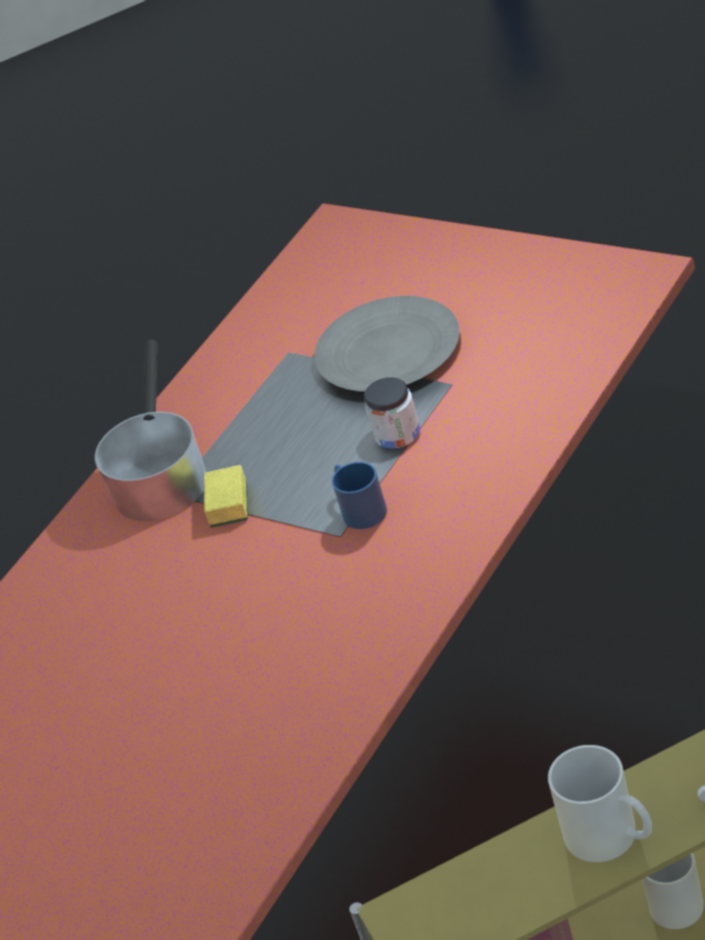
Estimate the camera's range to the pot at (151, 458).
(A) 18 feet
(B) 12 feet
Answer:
(B) 12 feet
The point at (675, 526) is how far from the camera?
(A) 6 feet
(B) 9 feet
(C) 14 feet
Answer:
(C) 14 feet
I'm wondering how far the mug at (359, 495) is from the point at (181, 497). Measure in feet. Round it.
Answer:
1 foot
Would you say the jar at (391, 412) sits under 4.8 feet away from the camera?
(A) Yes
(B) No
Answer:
(B) No
